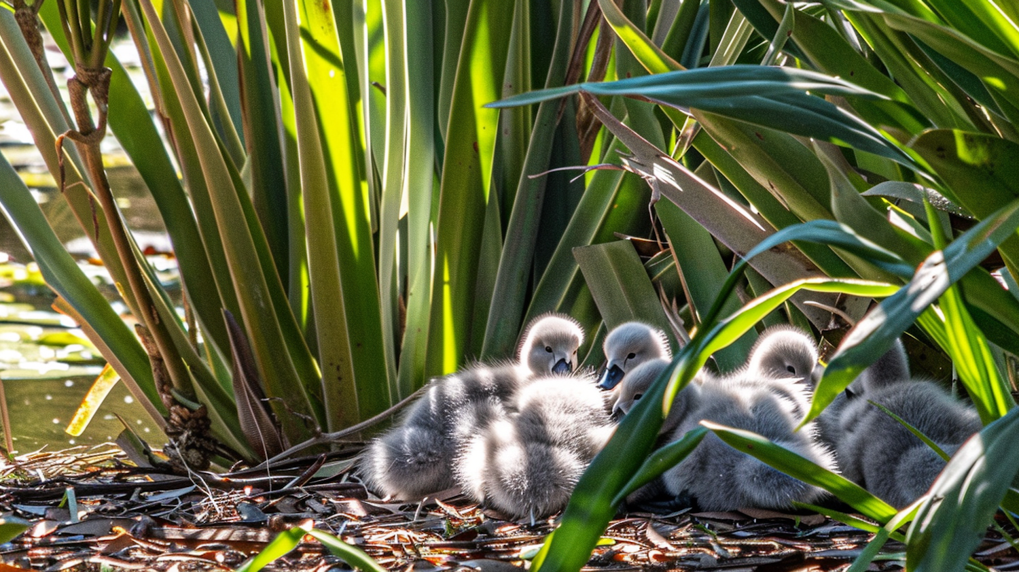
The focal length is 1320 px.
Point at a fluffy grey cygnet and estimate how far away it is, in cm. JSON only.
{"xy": [462, 412], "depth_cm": 123.5}
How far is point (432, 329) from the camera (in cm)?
140.8
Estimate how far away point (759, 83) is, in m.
0.772
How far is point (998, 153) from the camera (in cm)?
83.5
